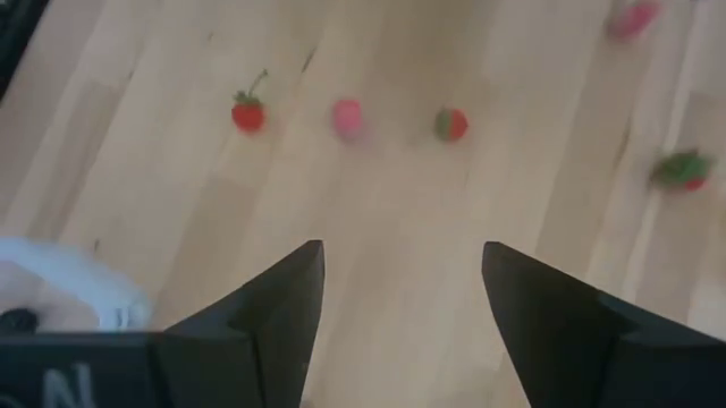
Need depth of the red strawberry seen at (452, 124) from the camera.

315 mm.

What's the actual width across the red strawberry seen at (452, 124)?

27 mm.

